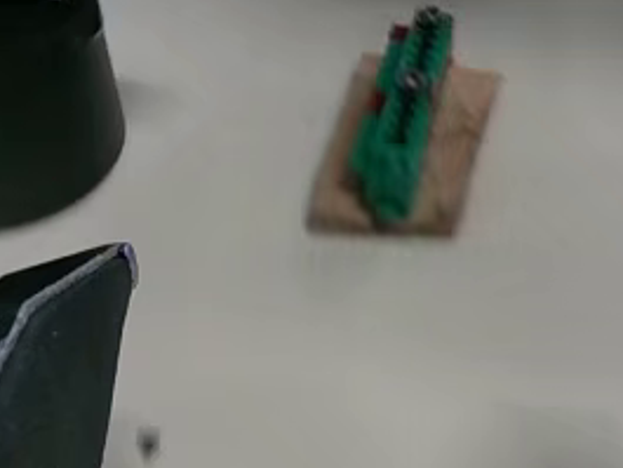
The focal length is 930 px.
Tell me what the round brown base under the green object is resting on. The brown base is actually rectangular, and it rests on a pale, whitish surface.
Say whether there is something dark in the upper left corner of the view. Yes, there is.
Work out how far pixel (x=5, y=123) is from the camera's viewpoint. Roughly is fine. Close to 151 millimetres.
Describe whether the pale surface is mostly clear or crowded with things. Mostly clear
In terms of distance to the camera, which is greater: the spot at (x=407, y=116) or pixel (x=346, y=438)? It's the spot at (x=407, y=116).
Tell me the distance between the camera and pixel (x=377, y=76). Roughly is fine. Looks like 175 millimetres.
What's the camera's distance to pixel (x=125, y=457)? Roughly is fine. It's roughly 132 millimetres from the lens.
